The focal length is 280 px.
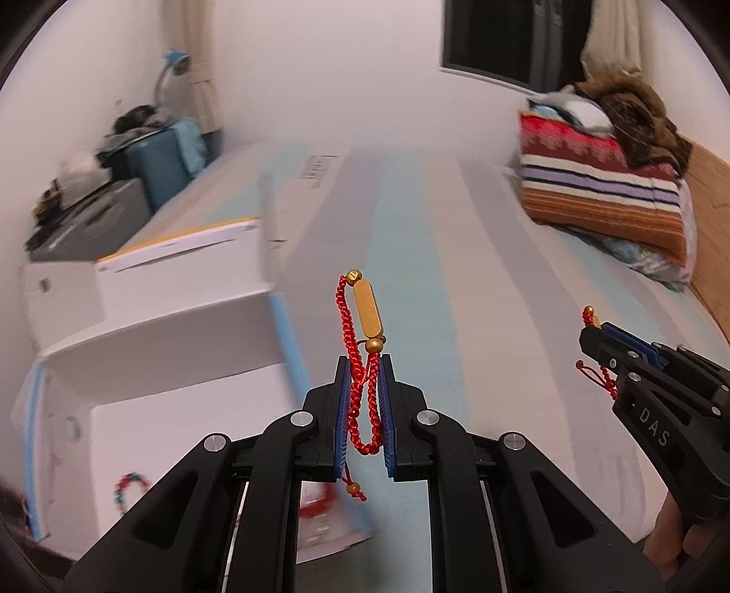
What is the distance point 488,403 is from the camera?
0.999 feet

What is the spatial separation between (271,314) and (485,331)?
30.5 cm

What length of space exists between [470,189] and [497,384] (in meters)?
0.73

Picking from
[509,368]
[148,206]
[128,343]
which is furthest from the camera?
[148,206]

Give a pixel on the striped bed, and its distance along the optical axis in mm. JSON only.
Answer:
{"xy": [456, 256], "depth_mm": 561}

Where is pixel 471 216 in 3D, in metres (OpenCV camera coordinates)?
(0.304, -0.233, 0.720)

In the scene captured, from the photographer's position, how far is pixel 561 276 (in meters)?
0.53

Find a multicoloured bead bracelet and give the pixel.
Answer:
(131, 495)

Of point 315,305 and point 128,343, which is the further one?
point 315,305

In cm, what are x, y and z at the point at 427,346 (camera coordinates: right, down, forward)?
(8.8, 6.4, 37.1)

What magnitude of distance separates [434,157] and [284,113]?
0.66 metres

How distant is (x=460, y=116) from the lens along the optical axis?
36.91 inches

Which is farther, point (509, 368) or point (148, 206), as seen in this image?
point (148, 206)

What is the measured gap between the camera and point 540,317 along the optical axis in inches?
16.66

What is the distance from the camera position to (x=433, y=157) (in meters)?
1.02

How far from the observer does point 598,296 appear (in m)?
0.48

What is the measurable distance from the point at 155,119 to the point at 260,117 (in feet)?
1.55

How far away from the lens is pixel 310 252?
54.2cm

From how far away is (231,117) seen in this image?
966 millimetres
